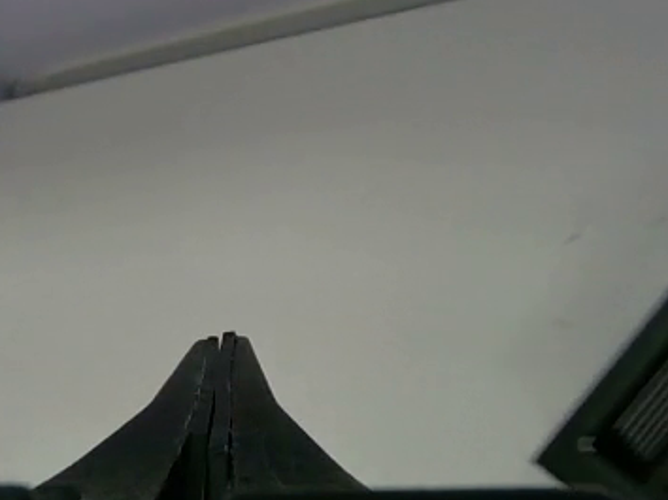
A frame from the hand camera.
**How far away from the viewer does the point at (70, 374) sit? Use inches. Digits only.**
22.7

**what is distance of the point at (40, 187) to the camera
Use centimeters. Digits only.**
70.4

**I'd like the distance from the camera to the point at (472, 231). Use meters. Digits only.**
0.471

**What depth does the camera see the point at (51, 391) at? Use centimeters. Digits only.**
57.9

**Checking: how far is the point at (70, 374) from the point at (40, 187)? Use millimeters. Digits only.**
219

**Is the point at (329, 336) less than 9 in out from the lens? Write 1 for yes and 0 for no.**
0

